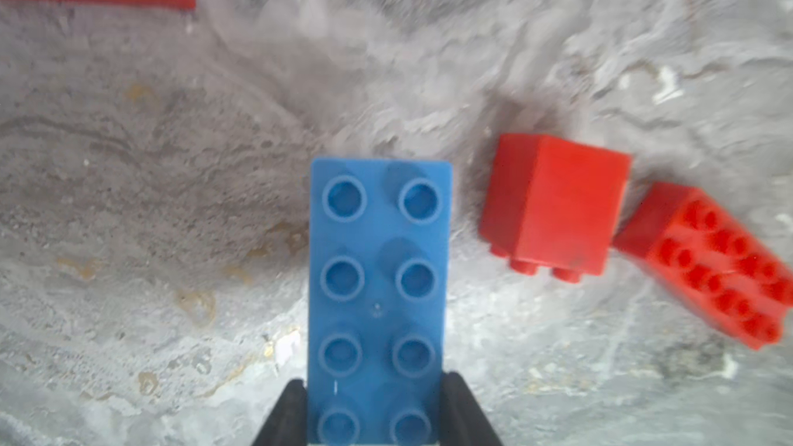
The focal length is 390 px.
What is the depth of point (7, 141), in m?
0.135
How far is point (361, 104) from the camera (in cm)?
14.6
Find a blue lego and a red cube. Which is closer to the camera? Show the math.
Blue lego: at (378, 202), depth ~ 8.4 cm
Red cube: at (556, 183), depth ~ 12.5 cm
Depths: 8.4 < 12.5
Closer to the camera: blue lego
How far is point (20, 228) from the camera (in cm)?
13.8
